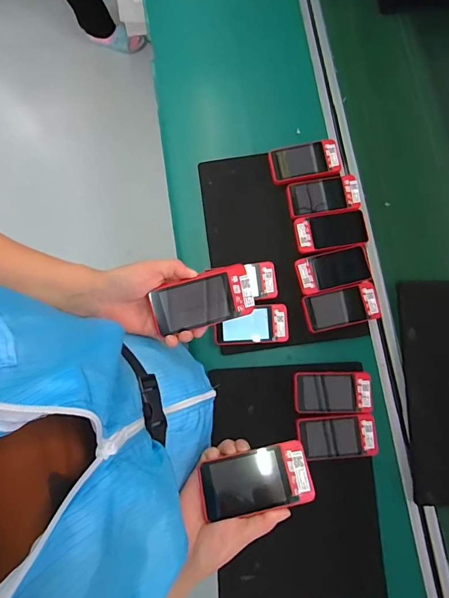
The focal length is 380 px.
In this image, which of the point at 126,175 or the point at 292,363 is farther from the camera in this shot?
the point at 126,175

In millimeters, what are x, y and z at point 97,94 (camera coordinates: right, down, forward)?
(-580, -935, 1693)

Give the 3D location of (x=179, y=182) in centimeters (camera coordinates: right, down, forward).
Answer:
(-11.2, -29.1, 93.1)

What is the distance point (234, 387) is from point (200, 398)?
0.618 feet

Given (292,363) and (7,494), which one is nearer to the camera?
(7,494)

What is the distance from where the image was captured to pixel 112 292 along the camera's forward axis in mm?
410

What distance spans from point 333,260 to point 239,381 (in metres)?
0.255

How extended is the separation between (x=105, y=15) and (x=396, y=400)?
1757mm

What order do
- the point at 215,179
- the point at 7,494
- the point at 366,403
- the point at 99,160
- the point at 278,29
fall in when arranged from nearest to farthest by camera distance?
the point at 7,494
the point at 366,403
the point at 215,179
the point at 278,29
the point at 99,160

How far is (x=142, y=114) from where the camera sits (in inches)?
68.24

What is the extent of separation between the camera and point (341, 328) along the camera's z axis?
24.58 inches

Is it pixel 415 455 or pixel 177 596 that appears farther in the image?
pixel 415 455

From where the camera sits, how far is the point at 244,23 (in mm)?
784

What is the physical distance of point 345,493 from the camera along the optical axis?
0.650 meters

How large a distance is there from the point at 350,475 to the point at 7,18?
201.9 cm

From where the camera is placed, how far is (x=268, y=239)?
63.9 cm

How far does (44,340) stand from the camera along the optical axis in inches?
11.13

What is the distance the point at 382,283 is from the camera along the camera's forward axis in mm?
664

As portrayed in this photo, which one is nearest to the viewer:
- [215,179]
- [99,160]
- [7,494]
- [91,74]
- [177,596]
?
[7,494]

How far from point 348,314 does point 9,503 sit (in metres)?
0.515

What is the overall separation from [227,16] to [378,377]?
78.6cm

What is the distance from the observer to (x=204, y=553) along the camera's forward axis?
384 mm

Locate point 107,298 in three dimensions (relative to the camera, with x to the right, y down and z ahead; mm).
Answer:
(-126, -2, 409)
